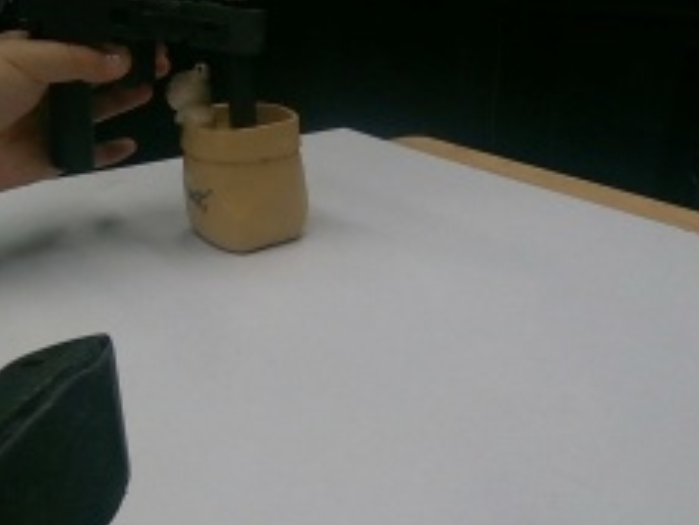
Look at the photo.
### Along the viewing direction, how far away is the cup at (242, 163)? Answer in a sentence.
The cup at (242, 163) sits 38.7 cm from the camera.

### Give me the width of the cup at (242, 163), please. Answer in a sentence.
The breadth of the cup at (242, 163) is about 7.3 cm.

